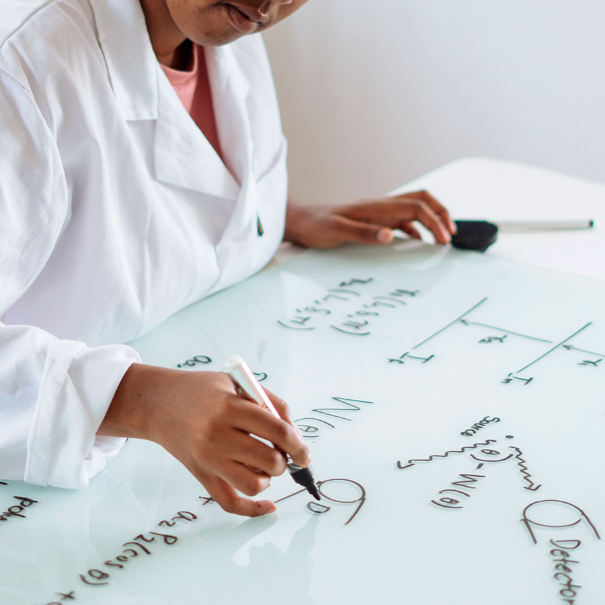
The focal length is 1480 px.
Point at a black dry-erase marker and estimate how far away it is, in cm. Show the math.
Position in the image: (263, 400)
Opposite edges: (231, 356), (318, 499)
Span in pixels = √((318 − 231)² + (499 − 356)²) = 167 px
True span ≈ 12.5 cm
Depth = focal length × true span ÷ span in pixels = 1480 × 12.5 ÷ 167 = 110.8 cm
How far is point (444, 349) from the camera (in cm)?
137.6
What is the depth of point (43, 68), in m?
1.26
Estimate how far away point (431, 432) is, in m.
1.23
